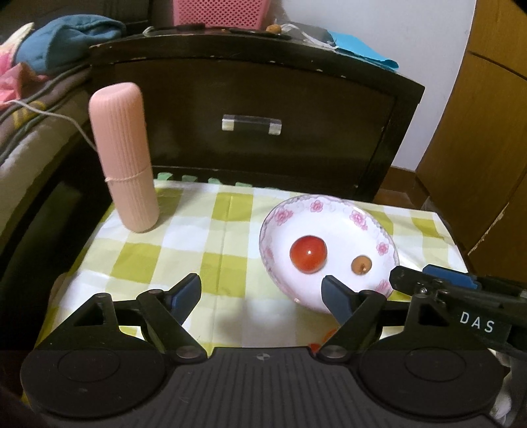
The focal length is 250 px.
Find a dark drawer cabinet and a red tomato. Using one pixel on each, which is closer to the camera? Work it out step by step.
Dark drawer cabinet: pixel (250, 125), depth ≈ 35.5 cm
Red tomato: pixel (308, 254), depth ≈ 26.9 cm
Compare the depths: 26.9 < 35.5
Closer: red tomato
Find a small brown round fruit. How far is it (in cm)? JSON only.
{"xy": [361, 264], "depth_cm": 28.6}
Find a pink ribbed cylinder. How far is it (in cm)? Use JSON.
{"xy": [124, 158], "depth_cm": 22.4}
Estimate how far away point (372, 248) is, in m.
0.323
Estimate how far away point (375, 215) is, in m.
0.376
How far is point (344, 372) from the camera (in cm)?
5.2
